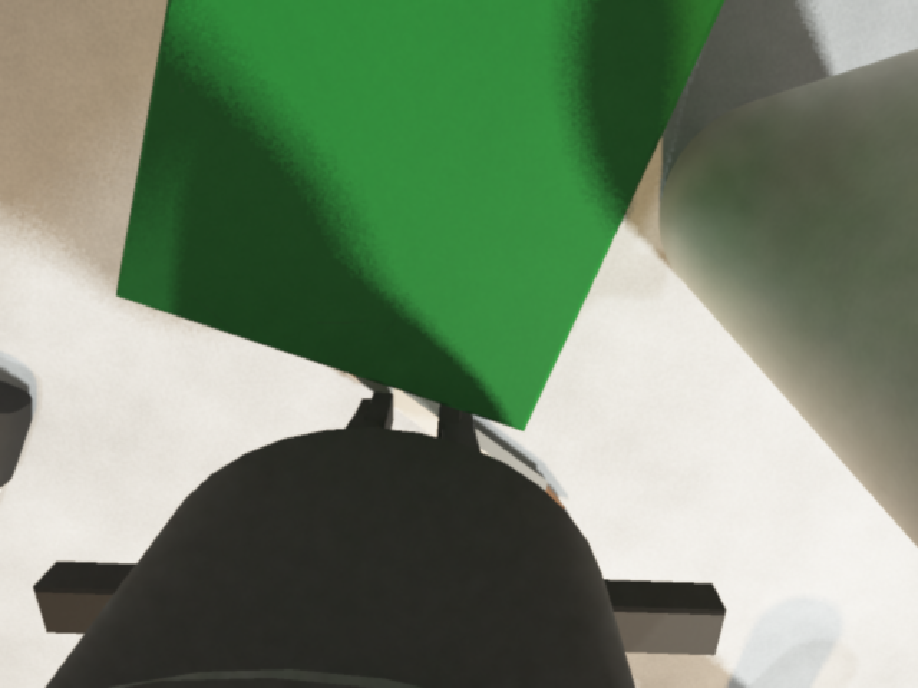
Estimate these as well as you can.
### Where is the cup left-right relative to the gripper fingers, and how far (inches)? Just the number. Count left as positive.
-2.0

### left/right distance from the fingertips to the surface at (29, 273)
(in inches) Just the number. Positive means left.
+3.6

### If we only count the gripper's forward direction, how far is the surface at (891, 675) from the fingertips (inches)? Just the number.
0.4

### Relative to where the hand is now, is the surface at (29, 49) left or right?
left

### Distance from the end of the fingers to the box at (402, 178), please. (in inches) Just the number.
3.0

